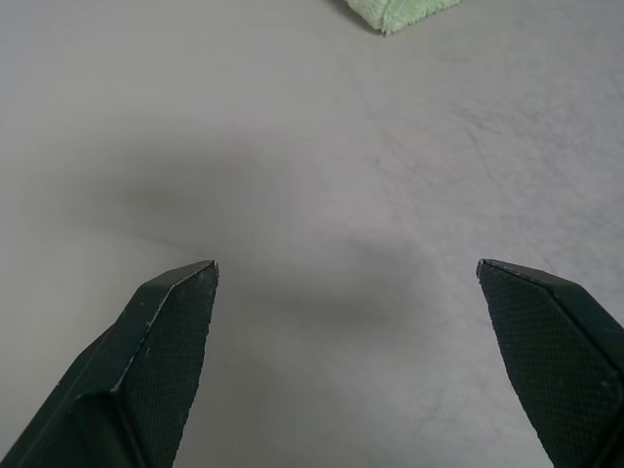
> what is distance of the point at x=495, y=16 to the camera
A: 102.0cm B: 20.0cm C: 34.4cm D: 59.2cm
B: 20.0cm
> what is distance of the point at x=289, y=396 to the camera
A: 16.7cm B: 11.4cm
B: 11.4cm
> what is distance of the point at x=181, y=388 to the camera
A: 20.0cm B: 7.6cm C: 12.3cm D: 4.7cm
B: 7.6cm
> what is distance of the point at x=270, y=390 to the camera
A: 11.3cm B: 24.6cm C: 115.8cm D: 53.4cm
A: 11.3cm
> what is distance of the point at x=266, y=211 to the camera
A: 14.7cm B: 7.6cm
A: 14.7cm
